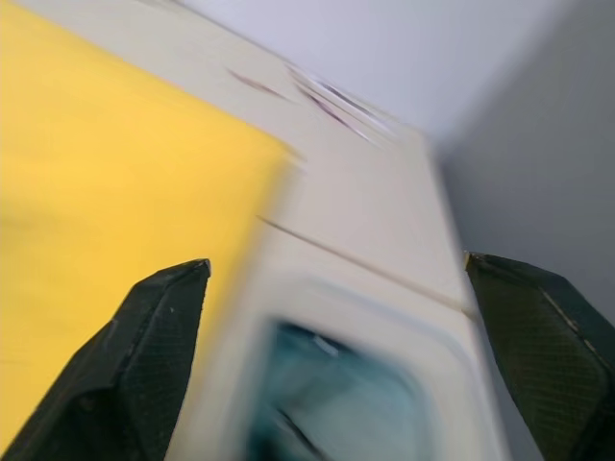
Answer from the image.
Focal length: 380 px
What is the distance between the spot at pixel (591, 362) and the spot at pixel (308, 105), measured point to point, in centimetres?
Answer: 52.3
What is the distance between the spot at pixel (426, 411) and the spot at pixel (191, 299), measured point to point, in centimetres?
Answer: 20.2
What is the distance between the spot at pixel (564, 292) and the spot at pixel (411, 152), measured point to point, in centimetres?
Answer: 56.4
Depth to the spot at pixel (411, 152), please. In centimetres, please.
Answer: 60.6
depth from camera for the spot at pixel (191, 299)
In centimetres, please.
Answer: 9.0
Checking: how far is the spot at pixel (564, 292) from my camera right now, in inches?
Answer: 2.8
